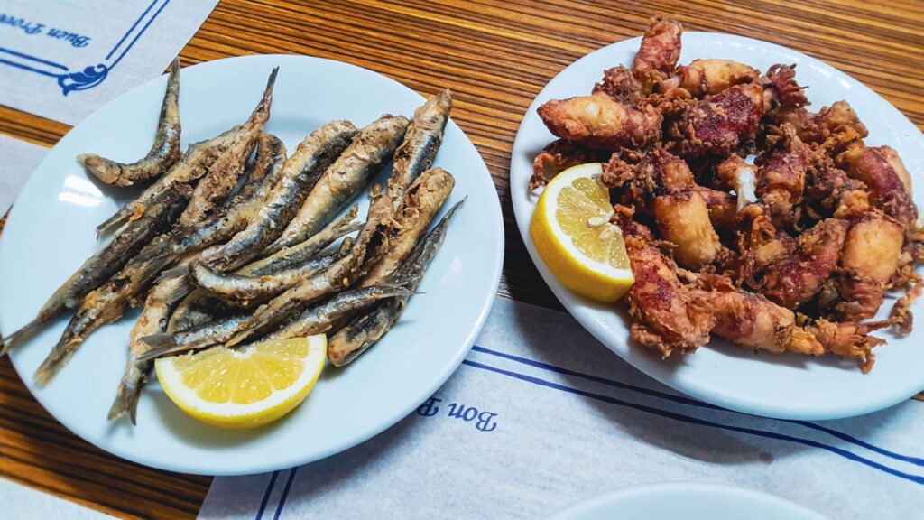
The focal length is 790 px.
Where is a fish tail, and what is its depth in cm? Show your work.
Position in the image: (129, 392)
Edges: (118, 418), (142, 363)
Apparent span = sqrt((142 - 118)^2 + (418 - 363)^2) = 60 px
True span ≈ 2.2 cm
Distance from the camera = focal length * true span / apparent span = 790 * 2.2 / 60 = 29.0 cm
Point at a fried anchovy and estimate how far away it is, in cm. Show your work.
Position in the image: (138, 346)
Edges: (114, 420), (193, 254)
Apparent span = sqrt((193 - 114)^2 + (420 - 254)^2) = 184 px
True span ≈ 7.2 cm
Distance from the camera = focal length * true span / apparent span = 790 * 7.2 / 184 = 30.9 cm
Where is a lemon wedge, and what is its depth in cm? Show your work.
Position in the image: (243, 380)
Edges: (165, 392), (322, 367)
Apparent span = sqrt((322 - 165)^2 + (392 - 367)^2) = 159 px
True span ≈ 5.9 cm
Distance from the camera = focal length * true span / apparent span = 790 * 5.9 / 159 = 29.3 cm
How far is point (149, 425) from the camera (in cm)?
29.3
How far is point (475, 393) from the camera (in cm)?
34.0
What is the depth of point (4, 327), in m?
0.31
